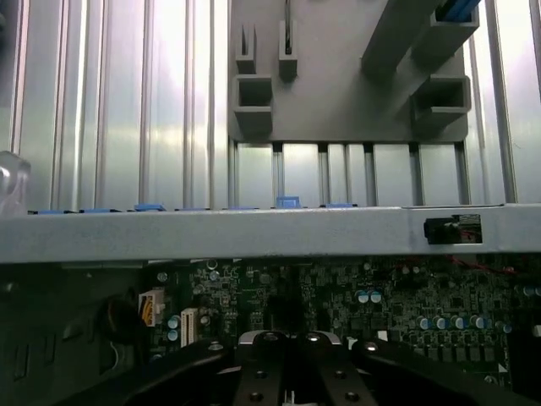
**what is distance of pixel (166, 203) to the camera
Answer in centimetres.**
About 29cm

**Tell me how far into the scene pixel (301, 94) sits, measured from the camera. Answer in centimetres.**
About 29cm

**In this image, which is closer: pixel (289, 223) or pixel (105, 57)?**
Pixel (289, 223)

**Estimate depth: pixel (60, 79). Answer in centimetres.**
About 31cm

